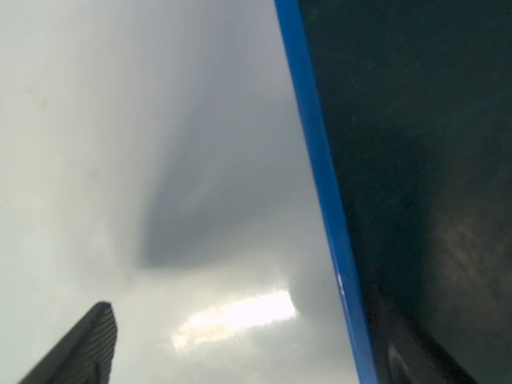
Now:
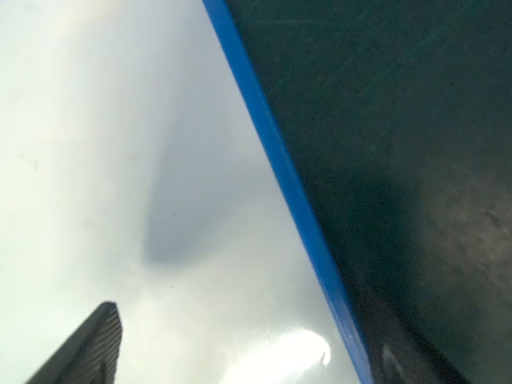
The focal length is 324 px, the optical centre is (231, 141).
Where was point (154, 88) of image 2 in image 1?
[180, 84]
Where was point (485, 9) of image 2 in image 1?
out of view
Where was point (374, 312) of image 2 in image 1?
on the gripper
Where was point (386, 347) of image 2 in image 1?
on the gripper
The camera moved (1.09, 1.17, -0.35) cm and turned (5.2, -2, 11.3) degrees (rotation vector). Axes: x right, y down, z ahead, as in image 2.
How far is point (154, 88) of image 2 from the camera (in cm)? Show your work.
In image 1: (180, 84)
Lens distortion: small
Without the rotation = (180, 84) rotated by (-5.2, 2, -11.3) degrees = (185, 124)
Parallax in y = 124 - 88 = 36 px
Pixels from centre = 124 - 141 = -17 px
Depth = (focal length * move down - pixels from centre * move ahead) / parallax = (324 * 1.17 - (-17) * (-0.35)) / 36 = (379.08 - 5.95) / 36 = 373.13 / 36 = 10.4 cm
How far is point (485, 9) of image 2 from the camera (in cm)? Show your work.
In image 1: out of view, so can't triangulate
Estimated depth ~ 8.0 cm
